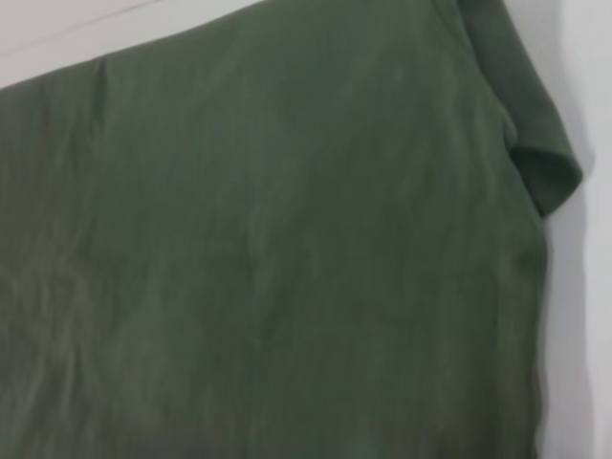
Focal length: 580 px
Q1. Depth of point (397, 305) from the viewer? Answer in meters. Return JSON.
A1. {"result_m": 0.23}

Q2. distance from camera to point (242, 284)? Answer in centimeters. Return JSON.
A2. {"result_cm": 26}

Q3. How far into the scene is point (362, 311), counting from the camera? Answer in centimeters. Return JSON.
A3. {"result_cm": 24}

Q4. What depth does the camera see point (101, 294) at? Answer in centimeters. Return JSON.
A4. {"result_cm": 31}

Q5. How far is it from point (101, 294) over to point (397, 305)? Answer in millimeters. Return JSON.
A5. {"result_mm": 163}

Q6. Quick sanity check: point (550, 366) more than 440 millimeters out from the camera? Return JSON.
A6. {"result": false}

